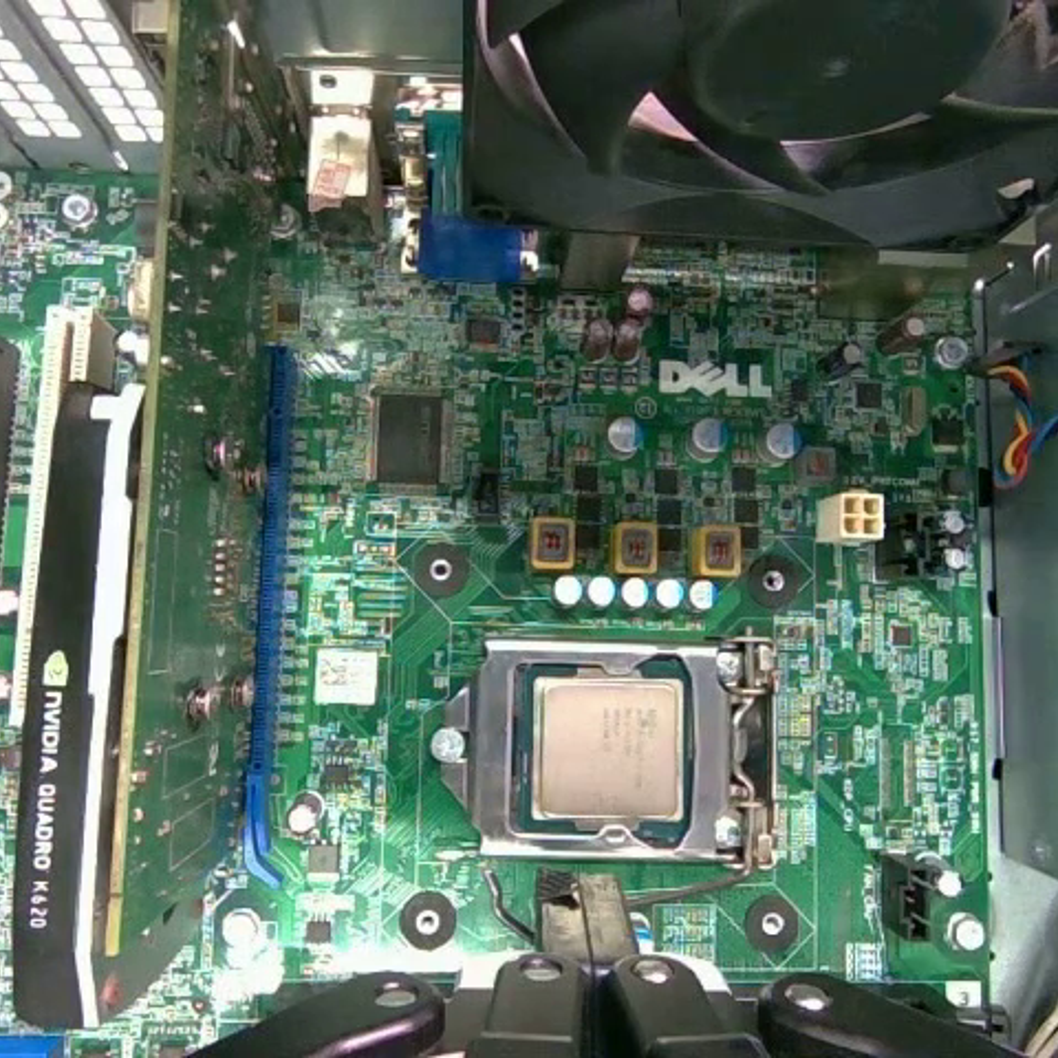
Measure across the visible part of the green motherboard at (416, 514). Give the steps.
Real span ≈ 21.8 cm
Endpoints: (6, 539), (976, 480)
Span in pixels = √((976 - 6)² + (539 - 480)²) = 972 px
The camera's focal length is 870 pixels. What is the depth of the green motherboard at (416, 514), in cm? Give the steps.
Depth = focal length · real span / span in pixels = 870 · 21.8 / 972 = 19.5 cm
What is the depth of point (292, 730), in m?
0.187
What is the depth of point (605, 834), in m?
0.184
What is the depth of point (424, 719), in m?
0.190
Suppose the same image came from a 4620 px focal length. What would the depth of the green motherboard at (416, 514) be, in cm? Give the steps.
Depth = focal length · real span / span in pixels = 4620 · 21.8 / 972 = 103.6 cm
